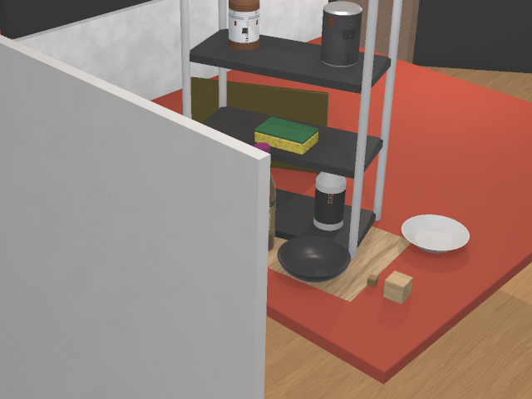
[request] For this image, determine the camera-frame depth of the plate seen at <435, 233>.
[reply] I'd say 1.90 meters.
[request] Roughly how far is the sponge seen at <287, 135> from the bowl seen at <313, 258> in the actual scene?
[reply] That's roughly 0.26 meters.
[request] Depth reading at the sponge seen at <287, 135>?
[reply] Approximately 1.79 meters.
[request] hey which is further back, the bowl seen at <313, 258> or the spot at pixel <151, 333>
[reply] The bowl seen at <313, 258> sits farther back.
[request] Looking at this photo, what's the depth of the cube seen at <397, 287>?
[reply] 1.68 meters from the camera.
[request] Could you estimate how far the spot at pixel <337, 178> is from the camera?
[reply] Around 1.83 meters.
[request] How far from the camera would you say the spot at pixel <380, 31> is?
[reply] Around 4.30 meters.
